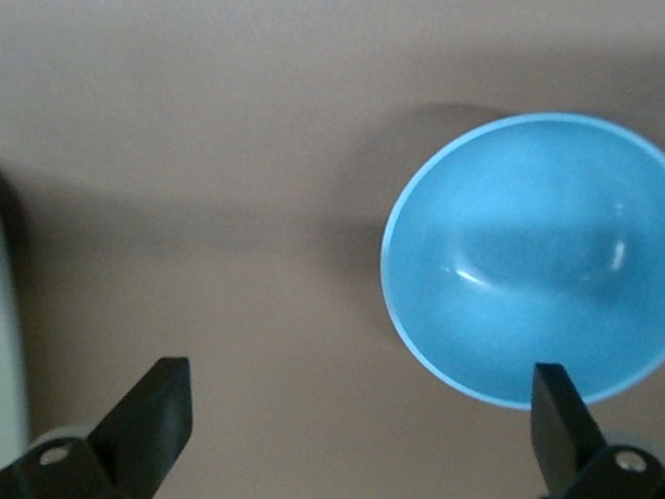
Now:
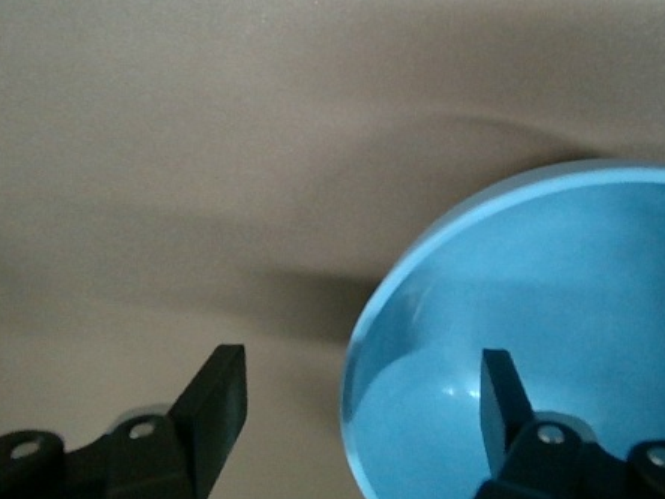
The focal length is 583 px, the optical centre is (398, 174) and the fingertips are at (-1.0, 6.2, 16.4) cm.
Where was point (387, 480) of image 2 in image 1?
[420, 335]
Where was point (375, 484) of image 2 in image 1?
[413, 339]
